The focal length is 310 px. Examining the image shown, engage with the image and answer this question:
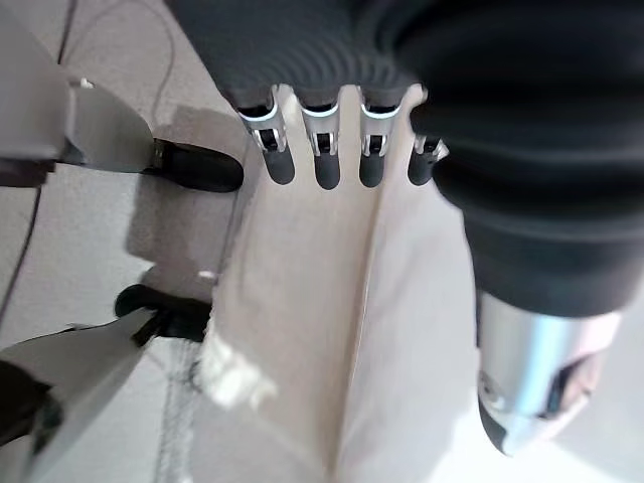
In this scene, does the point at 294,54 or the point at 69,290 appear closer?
the point at 294,54

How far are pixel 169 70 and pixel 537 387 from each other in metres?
0.794

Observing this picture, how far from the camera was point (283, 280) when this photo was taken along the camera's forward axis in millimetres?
404

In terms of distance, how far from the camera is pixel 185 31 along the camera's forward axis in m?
0.080

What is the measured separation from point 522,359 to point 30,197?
0.898m

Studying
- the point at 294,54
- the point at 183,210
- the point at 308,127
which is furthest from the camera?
the point at 183,210

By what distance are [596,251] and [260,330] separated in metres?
0.378

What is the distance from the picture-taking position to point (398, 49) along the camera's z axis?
0.205 feet

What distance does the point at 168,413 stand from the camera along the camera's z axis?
657 mm

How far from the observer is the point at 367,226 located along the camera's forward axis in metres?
0.357

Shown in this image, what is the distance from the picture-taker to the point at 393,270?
336 millimetres

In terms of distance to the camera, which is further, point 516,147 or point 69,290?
point 69,290

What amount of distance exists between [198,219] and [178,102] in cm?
24.8

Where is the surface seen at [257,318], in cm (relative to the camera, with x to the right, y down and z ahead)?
(-9.4, 7.7, 41.1)

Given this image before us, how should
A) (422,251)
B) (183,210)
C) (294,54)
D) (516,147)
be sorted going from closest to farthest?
1. (516,147)
2. (294,54)
3. (422,251)
4. (183,210)

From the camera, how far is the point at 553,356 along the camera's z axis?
9.1cm

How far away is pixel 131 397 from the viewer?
0.669 m

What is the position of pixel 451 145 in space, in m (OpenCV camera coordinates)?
(0.025, -0.024, 0.066)

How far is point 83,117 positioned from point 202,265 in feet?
1.202

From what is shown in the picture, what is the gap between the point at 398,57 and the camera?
65mm

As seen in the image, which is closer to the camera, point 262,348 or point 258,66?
point 258,66

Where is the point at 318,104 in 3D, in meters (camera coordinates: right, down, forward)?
(-0.004, -0.062, 0.126)

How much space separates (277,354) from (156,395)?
0.440 m
